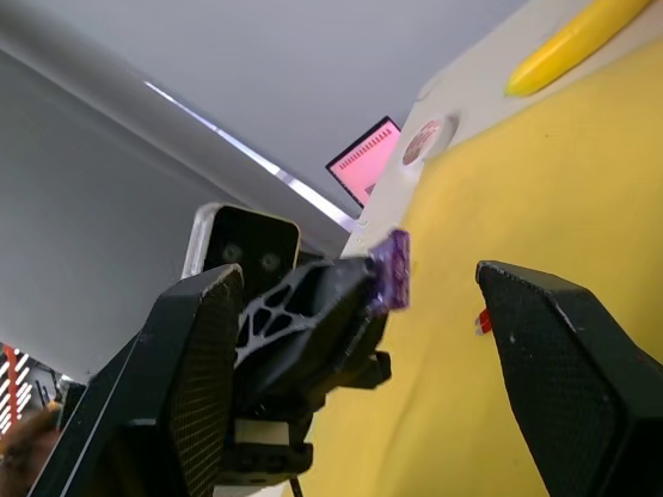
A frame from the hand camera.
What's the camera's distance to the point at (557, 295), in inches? 3.0
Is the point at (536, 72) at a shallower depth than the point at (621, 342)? Nope.
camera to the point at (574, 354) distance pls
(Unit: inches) 2.7
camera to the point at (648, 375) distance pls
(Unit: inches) 2.5
